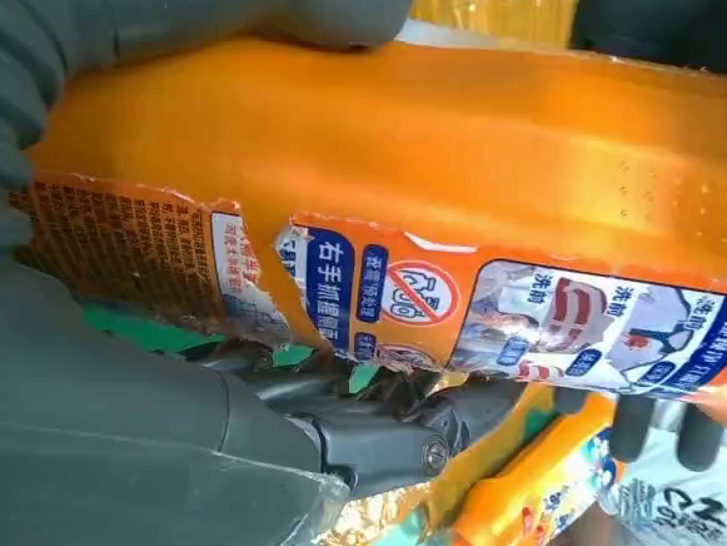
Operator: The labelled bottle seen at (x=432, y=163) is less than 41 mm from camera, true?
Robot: No
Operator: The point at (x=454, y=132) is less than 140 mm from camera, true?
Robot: Yes
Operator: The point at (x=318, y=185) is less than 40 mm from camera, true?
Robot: No
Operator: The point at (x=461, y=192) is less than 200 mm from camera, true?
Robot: Yes
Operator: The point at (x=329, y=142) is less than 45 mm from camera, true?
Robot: No
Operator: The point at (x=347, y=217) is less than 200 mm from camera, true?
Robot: Yes
